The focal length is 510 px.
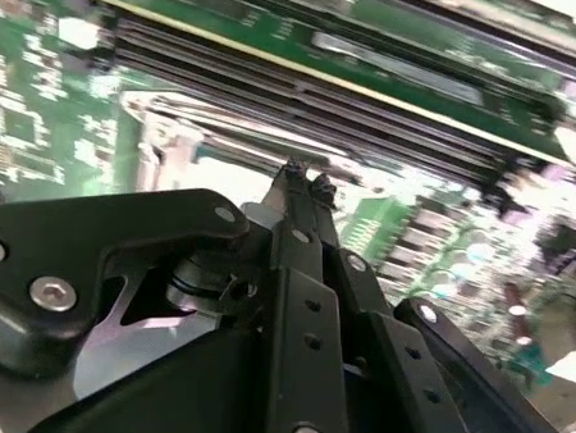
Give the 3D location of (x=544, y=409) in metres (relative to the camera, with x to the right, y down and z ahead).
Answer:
(0.117, 0.088, 0.234)

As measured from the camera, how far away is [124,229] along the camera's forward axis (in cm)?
8.9

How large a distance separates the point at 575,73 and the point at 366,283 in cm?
8.6

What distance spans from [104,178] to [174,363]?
0.152 m

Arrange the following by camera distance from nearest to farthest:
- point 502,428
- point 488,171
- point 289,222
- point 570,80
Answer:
point 502,428
point 289,222
point 570,80
point 488,171

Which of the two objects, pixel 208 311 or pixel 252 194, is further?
pixel 252 194

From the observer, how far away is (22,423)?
0.062m

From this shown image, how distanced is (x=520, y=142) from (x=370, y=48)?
0.048 metres

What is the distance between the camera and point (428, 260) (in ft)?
0.697

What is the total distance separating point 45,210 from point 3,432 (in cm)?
3.7

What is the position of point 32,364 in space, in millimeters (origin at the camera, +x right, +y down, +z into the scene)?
(-35, 20, 66)

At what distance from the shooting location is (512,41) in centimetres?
14.1

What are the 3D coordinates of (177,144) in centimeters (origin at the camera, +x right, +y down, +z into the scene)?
(-4.0, -2.6, 18.3)

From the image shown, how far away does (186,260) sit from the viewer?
0.104 m

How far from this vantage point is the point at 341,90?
0.164 m

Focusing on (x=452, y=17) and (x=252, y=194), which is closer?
(x=452, y=17)

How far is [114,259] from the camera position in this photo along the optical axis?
85 millimetres

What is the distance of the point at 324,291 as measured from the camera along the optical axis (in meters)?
0.098

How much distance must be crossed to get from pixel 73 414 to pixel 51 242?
0.030 meters

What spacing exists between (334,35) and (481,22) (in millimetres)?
39

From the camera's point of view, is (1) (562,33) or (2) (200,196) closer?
(2) (200,196)

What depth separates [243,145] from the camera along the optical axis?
0.596 ft

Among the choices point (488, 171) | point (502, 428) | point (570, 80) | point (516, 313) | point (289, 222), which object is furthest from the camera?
point (516, 313)
